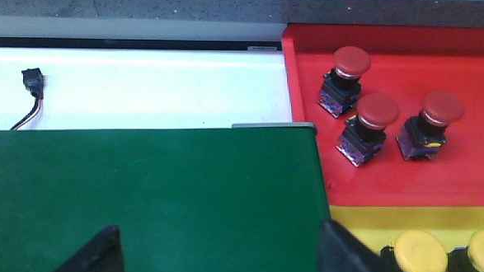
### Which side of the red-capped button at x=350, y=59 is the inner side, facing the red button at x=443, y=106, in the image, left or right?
right

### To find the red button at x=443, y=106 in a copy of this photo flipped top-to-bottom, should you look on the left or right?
right

